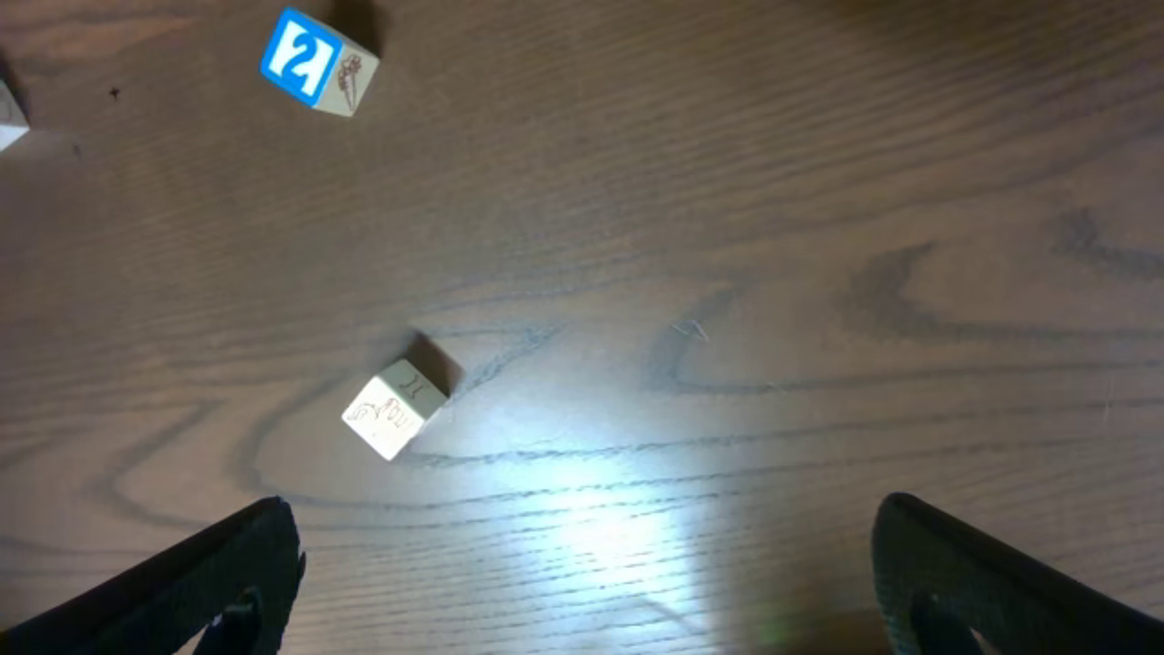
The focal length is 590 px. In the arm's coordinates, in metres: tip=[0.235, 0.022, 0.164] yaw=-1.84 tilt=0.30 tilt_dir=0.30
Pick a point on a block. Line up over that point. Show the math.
Block: at (317, 64)
Where the gripper would land: (643, 333)
Offset right in the image: about -0.132 m
Offset up in the image: about 0.112 m
Image right, in the arm's axes = (cos(yaw), sin(yaw)) = (cos(-1.84), sin(-1.84)) = (-0.266, -0.964)
Image up, in the arm's axes = (-sin(yaw), cos(yaw)) = (0.964, -0.266)
Move = offset right * image right + offset up * image up = -0.132 * (-0.266, -0.964) + 0.112 * (0.964, -0.266) = (0.143, 0.097) m
Target = tip + move = (0.235, 0.022) + (0.143, 0.097) = (0.378, 0.119) m
Distance to move = sqrt(0.143^2 + 0.097^2) = 0.173 m
Lined up to begin with (within 0.02 m)? 0.173 >= 0.02, so no
